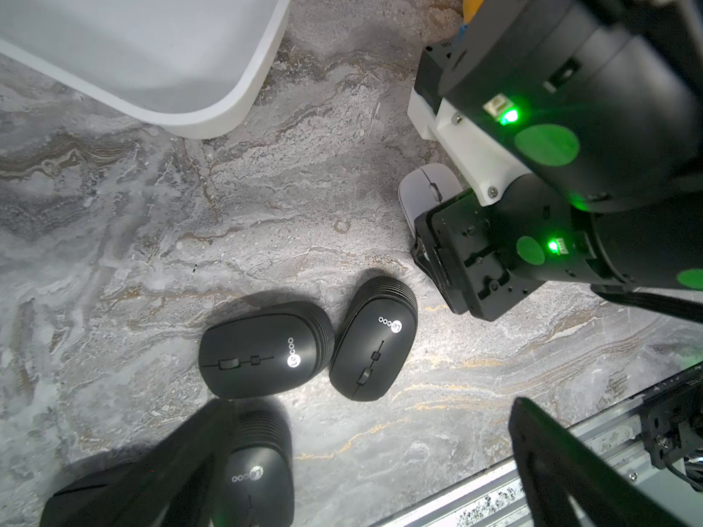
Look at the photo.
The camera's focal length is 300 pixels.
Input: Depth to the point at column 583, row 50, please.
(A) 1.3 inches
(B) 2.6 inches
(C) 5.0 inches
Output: (B)
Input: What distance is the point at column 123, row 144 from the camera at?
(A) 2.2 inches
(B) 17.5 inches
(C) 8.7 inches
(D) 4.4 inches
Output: (C)
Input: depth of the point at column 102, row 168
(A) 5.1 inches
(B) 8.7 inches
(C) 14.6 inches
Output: (B)
